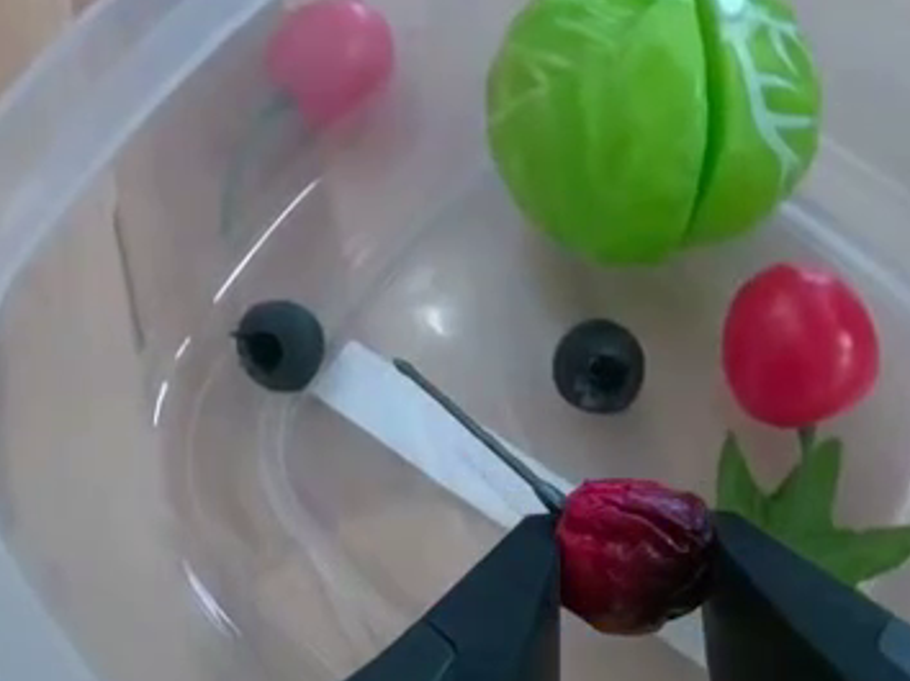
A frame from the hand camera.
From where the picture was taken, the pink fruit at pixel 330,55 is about 0.18 m away.
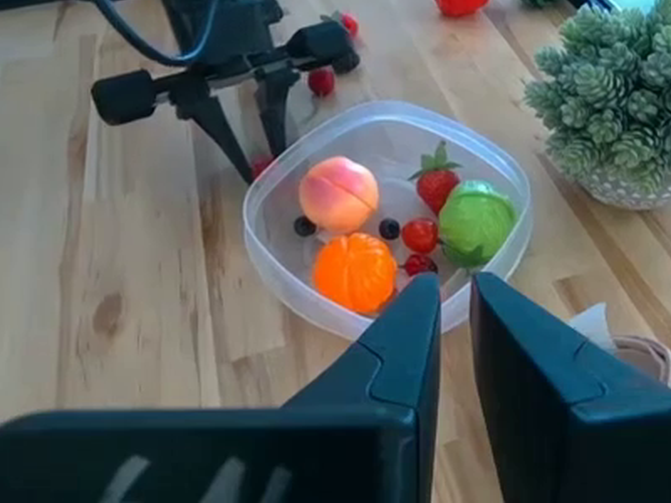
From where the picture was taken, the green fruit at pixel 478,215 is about 0.37 m away.
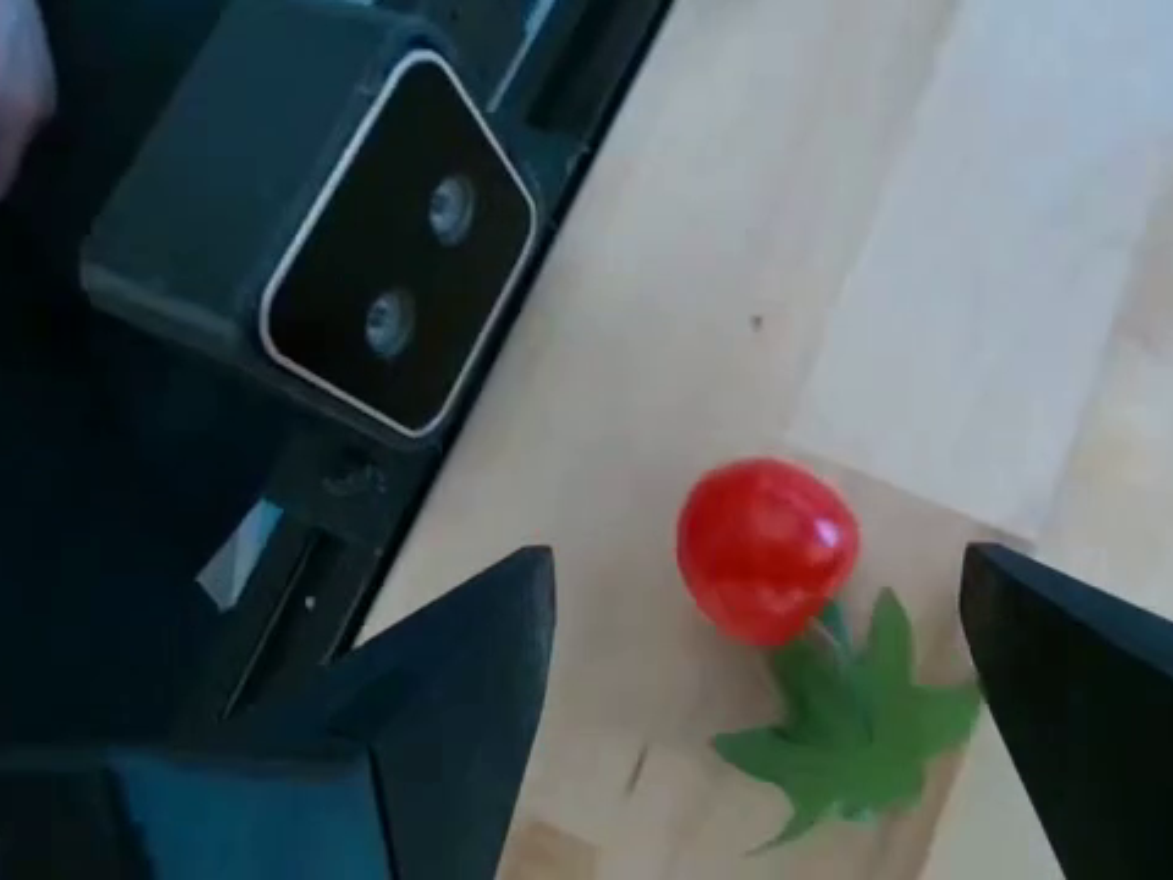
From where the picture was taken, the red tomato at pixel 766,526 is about 0.11 m away.
